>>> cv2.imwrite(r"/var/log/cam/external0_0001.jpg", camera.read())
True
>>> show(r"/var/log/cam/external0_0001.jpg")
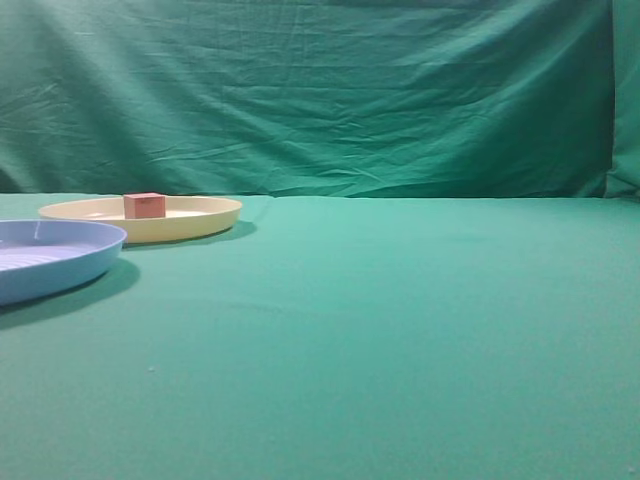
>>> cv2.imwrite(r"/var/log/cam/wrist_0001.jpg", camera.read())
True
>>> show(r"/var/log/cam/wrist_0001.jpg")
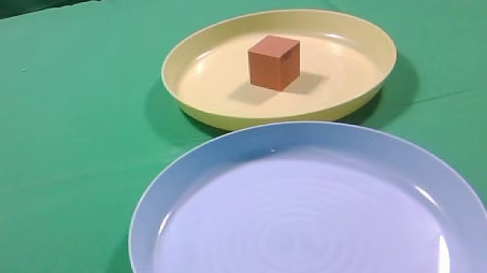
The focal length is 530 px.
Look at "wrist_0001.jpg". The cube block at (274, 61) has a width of 4 cm.
